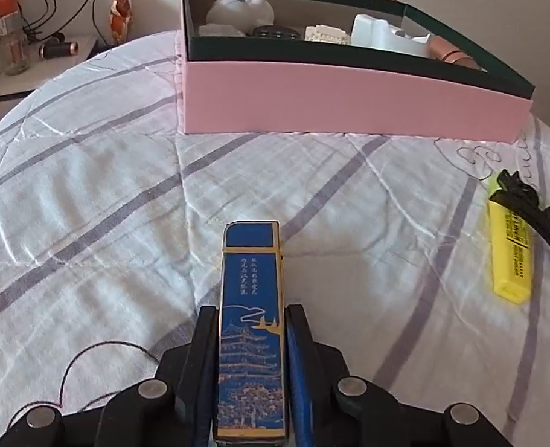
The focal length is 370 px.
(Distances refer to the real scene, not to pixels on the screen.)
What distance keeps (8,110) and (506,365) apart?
115.9 cm

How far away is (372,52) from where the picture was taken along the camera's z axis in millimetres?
202

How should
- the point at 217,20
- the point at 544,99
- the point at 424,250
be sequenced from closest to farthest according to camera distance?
1. the point at 424,250
2. the point at 217,20
3. the point at 544,99

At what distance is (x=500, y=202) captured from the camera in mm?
186

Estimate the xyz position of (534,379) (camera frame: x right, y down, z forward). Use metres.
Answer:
(0.115, 0.067, 0.123)

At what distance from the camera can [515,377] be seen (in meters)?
0.12

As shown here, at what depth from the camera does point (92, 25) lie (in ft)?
3.43

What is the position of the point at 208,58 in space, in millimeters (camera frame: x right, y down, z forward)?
(-35, -88, 184)

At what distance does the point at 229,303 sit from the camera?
11.3cm

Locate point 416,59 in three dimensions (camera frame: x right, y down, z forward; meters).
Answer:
(0.092, -0.104, 0.210)

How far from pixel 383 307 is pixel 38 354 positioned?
131 mm

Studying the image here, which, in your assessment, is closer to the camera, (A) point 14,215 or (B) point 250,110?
(A) point 14,215

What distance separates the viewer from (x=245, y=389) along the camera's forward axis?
0.09 meters

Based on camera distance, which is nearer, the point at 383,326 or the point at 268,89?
the point at 383,326

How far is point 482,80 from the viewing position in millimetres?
230

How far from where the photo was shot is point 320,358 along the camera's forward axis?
0.309 feet

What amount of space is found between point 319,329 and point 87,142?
0.530 ft

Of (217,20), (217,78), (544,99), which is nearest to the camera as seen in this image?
(217,78)

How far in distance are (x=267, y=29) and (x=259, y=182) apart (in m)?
0.20

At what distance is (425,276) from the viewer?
0.16 metres

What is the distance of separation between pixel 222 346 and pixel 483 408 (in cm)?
10.3

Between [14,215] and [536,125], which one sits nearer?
[14,215]

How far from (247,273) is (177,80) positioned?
0.20 meters
